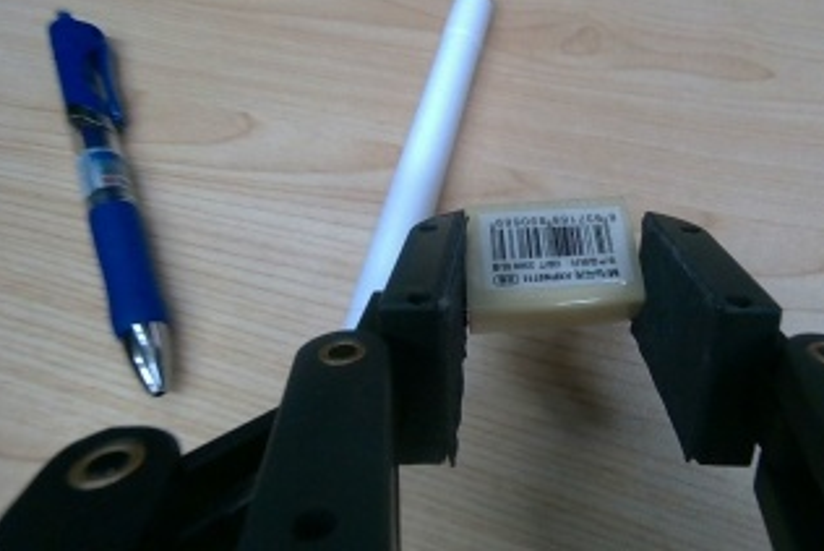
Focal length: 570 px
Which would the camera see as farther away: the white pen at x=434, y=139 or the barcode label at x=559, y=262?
I'd go with the white pen.
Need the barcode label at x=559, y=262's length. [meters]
It's 0.023 m long.
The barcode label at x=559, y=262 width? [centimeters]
That'd be about 1.3 cm.
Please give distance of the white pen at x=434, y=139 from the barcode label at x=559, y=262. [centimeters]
About 7.4 cm apart.
